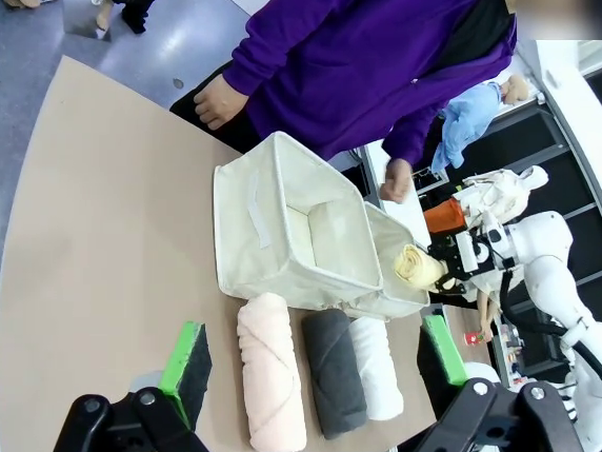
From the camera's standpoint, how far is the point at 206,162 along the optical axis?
23.74 inches

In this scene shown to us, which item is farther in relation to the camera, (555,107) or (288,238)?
(555,107)

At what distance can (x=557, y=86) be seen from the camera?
3.831 metres

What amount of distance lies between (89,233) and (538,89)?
4.993 meters

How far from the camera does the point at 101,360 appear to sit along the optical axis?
0.341 metres

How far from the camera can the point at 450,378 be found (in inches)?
3.93

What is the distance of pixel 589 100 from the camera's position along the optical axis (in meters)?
3.554

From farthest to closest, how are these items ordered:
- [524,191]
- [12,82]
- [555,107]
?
1. [555,107]
2. [524,191]
3. [12,82]

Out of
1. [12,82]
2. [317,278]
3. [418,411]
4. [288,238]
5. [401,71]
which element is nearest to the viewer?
[288,238]

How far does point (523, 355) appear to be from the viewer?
3713mm

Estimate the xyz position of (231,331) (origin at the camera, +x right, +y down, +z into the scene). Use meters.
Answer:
(-0.098, 0.146, 0.512)

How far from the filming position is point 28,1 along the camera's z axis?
114.1 centimetres

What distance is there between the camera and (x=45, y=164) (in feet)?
1.184

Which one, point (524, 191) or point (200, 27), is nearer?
point (200, 27)

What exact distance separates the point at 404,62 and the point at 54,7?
1660 mm

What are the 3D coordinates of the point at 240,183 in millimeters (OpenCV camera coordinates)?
(-92, -64, 570)

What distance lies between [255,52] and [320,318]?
1.481 ft

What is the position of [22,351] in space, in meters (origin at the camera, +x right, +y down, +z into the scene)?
(-0.259, 0.116, 0.274)

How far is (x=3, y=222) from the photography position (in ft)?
3.090

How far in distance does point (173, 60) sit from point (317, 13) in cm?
166.5

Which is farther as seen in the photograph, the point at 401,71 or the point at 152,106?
the point at 401,71

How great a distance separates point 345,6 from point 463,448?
611 millimetres

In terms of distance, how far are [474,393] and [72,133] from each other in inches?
19.05
